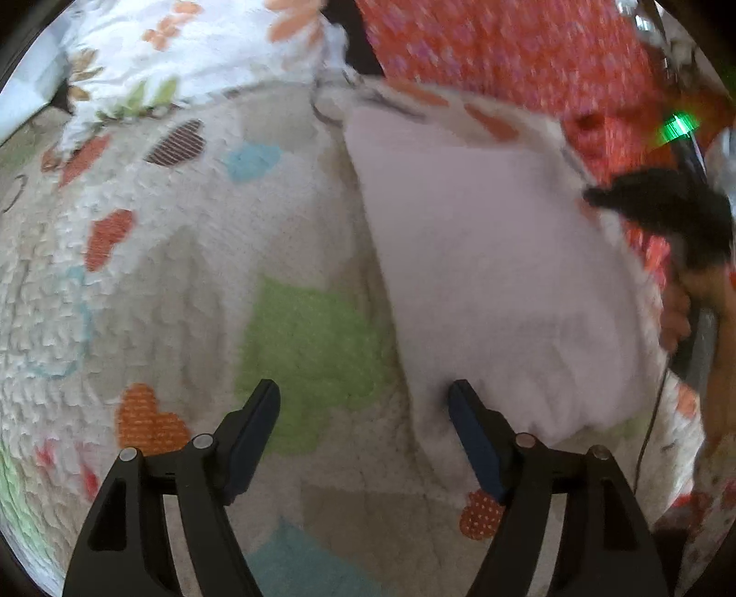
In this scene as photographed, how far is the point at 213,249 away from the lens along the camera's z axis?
0.166 m

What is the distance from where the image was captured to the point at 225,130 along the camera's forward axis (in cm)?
22.1

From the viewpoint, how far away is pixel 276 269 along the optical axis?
16.6 cm

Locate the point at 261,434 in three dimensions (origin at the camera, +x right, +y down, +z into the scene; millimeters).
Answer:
(-34, 43, 79)

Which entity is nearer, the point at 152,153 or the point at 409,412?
the point at 409,412

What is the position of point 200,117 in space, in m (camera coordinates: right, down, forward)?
(-0.182, -0.202, 0.224)

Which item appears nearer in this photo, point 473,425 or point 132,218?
point 473,425

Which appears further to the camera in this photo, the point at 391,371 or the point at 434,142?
the point at 434,142

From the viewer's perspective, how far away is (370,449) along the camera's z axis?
0.129 metres

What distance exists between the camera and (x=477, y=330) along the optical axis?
145mm

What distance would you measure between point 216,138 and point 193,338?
0.659ft

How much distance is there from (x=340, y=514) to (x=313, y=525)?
0.015 meters

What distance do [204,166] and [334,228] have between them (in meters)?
0.140

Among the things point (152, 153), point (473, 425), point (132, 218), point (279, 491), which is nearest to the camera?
point (473, 425)

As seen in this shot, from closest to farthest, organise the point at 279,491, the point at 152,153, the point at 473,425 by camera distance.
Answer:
1. the point at 473,425
2. the point at 279,491
3. the point at 152,153

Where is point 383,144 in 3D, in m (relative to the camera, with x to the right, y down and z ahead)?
(0.014, -0.133, 0.219)

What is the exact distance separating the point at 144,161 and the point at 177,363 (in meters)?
0.217

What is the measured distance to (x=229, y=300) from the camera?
15.3 cm

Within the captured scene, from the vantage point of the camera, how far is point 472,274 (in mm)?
162

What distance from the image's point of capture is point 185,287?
0.152 meters

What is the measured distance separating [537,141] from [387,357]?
41.4cm

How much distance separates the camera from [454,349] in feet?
0.456

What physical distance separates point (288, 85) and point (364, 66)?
153 millimetres
